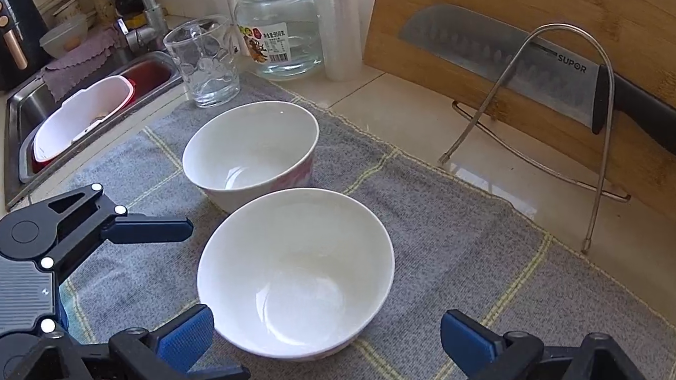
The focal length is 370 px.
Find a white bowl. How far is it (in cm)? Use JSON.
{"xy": [295, 273], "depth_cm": 25.1}
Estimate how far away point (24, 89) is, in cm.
71.9
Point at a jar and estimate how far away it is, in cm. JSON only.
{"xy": [275, 16], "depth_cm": 37.7}
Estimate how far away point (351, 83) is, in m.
0.417
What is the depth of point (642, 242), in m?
0.232
